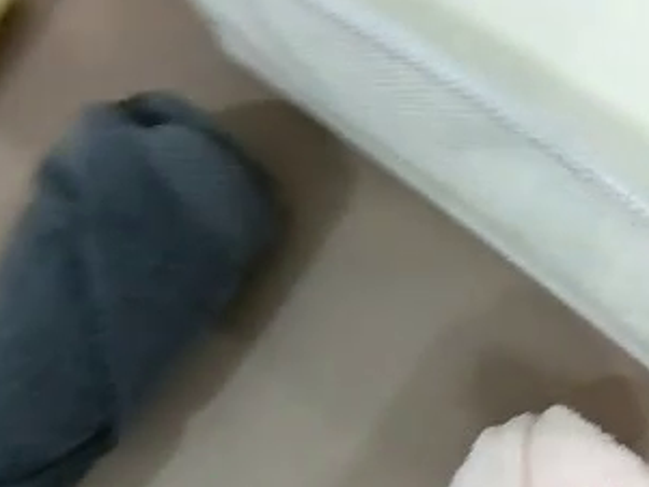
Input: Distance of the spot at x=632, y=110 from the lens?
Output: Approx. 0.287m.
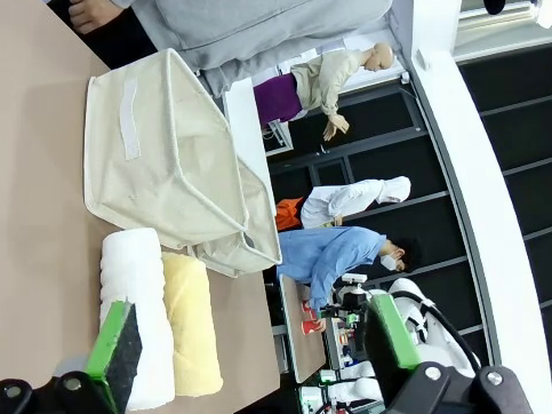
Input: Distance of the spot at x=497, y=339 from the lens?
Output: Approx. 3.230m.
